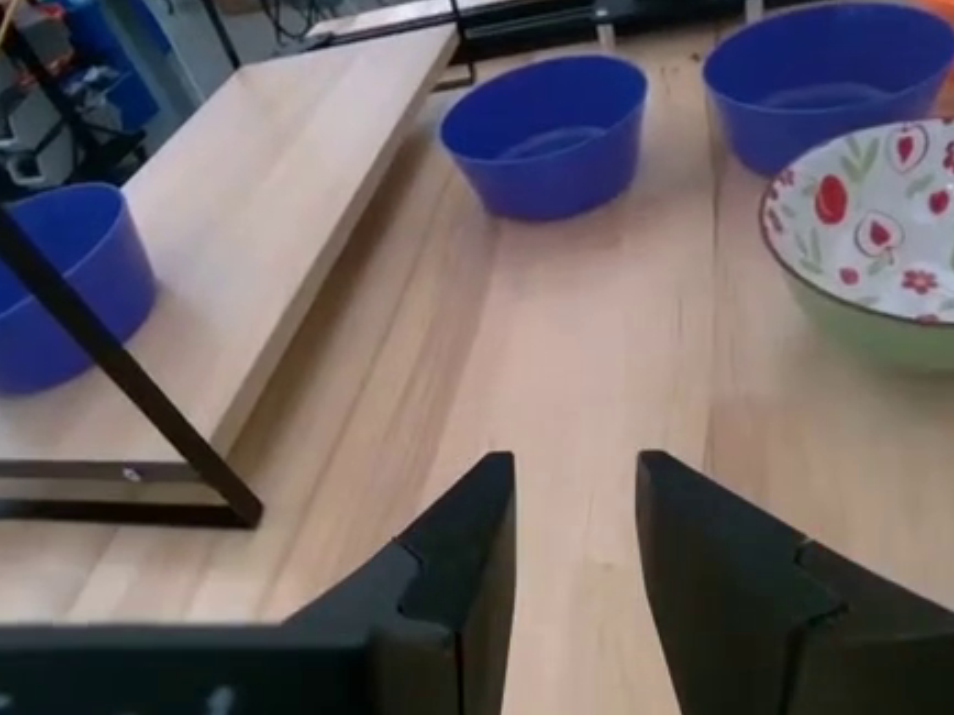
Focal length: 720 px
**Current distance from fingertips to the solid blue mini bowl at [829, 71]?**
15.5 inches from the fingertips.

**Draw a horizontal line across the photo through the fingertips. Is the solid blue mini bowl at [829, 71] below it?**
No.

